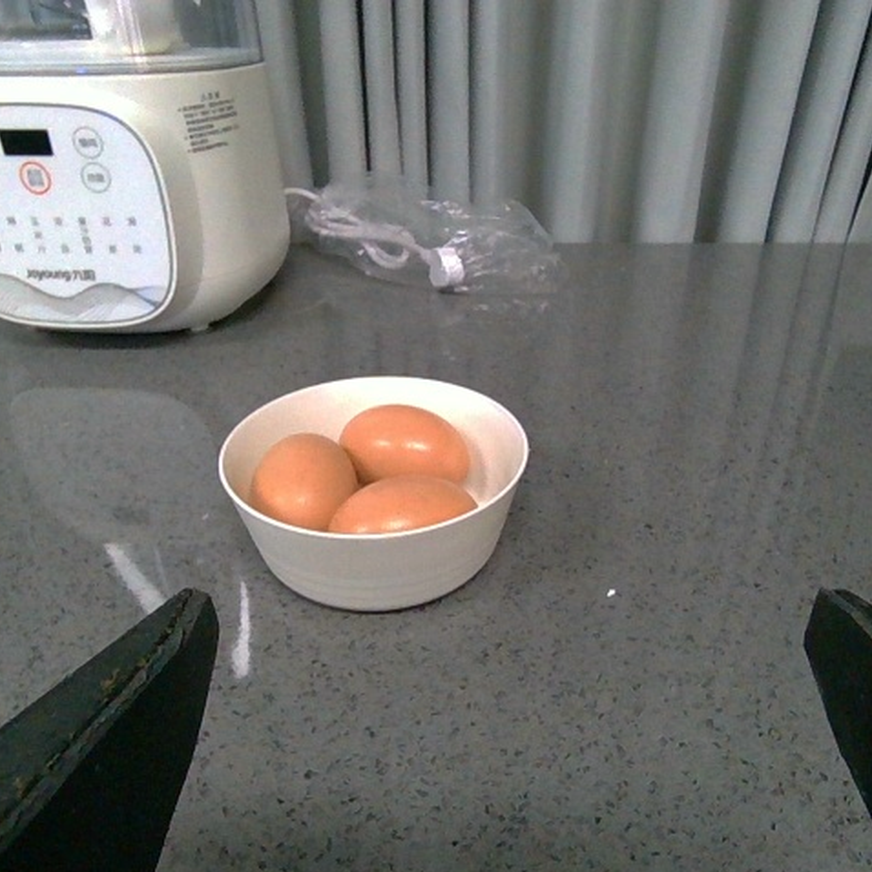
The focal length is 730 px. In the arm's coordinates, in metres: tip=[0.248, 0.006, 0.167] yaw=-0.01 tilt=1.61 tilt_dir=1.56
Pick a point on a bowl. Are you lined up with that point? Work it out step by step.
Bowl: at (374, 568)
Spot straight below the gripper: below the picture
Offset right in the picture: about -0.032 m
Offset up in the picture: about 0.119 m
Picture right, in the arm's axes = (cos(yaw), sin(yaw)) = (cos(-0.01), sin(-0.01)) = (1.000, -0.010)
Picture up, in the arm's axes = (-sin(yaw), cos(yaw)) = (0.010, 1.000)
Move = offset right * picture right + offset up * picture up = -0.032 * (1.000, -0.010) + 0.119 * (0.010, 1.000) = (-0.031, 0.119) m
Target = tip + move = (0.248, 0.006) + (-0.031, 0.119) = (0.217, 0.125) m
Distance to move = sqrt((-0.031)^2 + 0.119^2) = 0.123 m
Lined up (within 0.02 m)? 0.123 >= 0.02, so no
